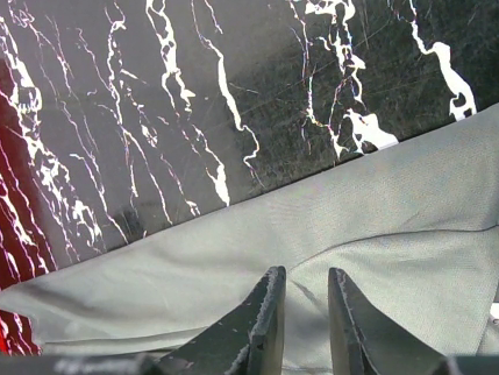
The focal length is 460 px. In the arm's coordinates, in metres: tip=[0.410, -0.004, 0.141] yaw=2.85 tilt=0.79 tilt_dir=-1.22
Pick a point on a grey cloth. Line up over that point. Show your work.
Grey cloth: at (439, 223)
Where the gripper would land: (421, 201)
Error right in the picture ≈ 0.010 m
Error up in the picture ≈ -0.009 m
Picture right, in the arm's axes = (cos(yaw), sin(yaw)) = (cos(2.85), sin(2.85)) = (-0.958, 0.287)
Picture up, in the arm's axes = (-sin(yaw), cos(yaw)) = (-0.287, -0.958)
Move = error right · picture right + error up · picture up = 0.010 · (-0.958, 0.287) + (-0.009) · (-0.287, -0.958) = (-0.007, 0.011) m
Target = tip + move = (0.410, -0.004) + (-0.007, 0.011) = (0.403, 0.007) m
Length of the move = √((-0.007)² + 0.011²) = 0.013 m
Lined up to begin with (within 0.02 m)? 0.013 < 0.02, so yes
